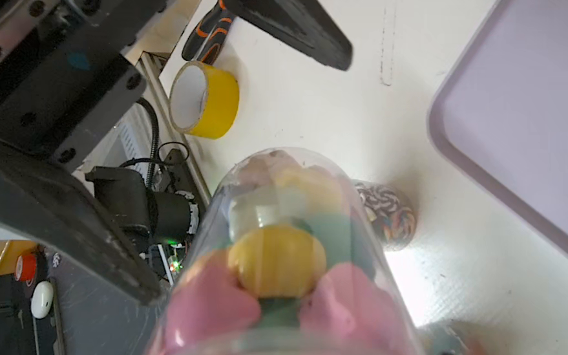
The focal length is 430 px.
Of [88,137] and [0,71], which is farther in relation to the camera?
[88,137]

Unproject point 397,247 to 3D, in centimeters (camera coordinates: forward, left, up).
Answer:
(37.1, -9.4, -5.2)

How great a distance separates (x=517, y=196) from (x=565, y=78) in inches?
3.24

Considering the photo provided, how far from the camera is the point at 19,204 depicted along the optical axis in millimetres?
149

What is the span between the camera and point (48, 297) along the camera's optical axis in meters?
0.869

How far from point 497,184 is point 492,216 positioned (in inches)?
0.88

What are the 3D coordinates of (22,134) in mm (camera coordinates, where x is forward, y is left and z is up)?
(161, 100, 16)

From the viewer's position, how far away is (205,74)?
20.55 inches

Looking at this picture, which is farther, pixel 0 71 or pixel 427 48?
pixel 427 48

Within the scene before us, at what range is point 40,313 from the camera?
34.10 inches

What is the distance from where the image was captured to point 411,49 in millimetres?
387

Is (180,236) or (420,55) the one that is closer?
(420,55)

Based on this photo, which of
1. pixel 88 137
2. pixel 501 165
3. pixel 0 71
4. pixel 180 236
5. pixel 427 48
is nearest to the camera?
pixel 0 71

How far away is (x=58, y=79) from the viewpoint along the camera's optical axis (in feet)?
0.535

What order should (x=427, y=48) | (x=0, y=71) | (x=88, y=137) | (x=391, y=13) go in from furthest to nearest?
(x=391, y=13)
(x=427, y=48)
(x=88, y=137)
(x=0, y=71)

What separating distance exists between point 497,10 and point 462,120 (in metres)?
0.083

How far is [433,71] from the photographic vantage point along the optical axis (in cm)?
37.2

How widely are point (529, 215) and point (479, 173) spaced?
1.69 inches

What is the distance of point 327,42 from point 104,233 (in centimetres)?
11.0

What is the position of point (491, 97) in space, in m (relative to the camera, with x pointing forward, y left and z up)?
(0.336, -0.159, 0.058)

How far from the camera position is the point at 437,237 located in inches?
14.15

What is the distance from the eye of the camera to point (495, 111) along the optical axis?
1.096ft

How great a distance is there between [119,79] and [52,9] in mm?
36
